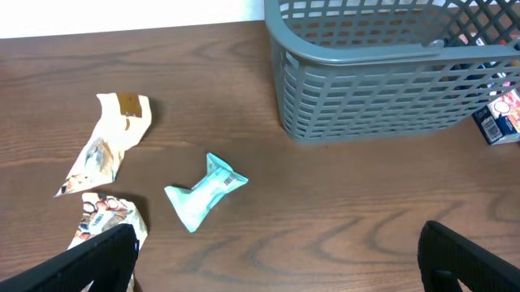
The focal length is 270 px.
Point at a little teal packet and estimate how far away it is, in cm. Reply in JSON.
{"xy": [205, 192], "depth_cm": 43.3}
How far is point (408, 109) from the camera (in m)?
0.41
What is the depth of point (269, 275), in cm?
41.5
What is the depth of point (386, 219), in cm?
46.0
